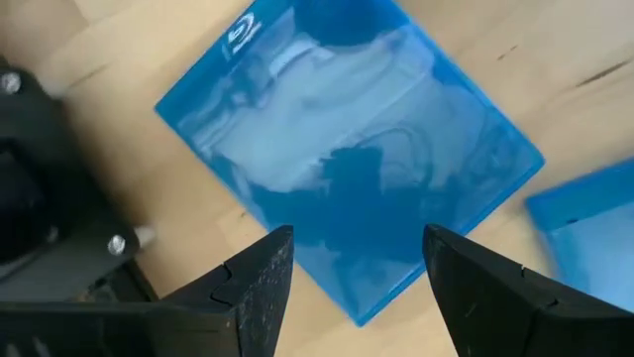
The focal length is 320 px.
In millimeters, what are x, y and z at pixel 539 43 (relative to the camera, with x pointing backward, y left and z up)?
(-177, -123, 77)

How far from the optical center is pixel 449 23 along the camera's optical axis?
0.18 metres

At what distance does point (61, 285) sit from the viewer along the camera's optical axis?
0.573ft

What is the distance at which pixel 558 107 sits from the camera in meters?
0.18

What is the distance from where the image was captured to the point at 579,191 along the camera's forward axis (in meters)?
0.18

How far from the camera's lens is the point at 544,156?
0.592 feet

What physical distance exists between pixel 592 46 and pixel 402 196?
13.4cm

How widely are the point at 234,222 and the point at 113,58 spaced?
123mm

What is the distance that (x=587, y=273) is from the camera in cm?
17.6

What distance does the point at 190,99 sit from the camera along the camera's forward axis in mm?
186

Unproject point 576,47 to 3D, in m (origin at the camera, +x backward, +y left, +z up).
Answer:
(-0.176, -0.142, 0.075)

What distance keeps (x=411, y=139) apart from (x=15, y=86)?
8.58 inches

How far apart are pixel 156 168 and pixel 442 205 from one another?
0.561 feet

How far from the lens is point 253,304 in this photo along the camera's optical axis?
66 mm

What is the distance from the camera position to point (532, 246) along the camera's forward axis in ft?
0.60

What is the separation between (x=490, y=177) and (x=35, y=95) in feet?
0.85

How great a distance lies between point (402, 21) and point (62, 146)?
0.20 metres

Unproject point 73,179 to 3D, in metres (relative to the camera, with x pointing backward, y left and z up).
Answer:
(-0.176, 0.137, 0.001)
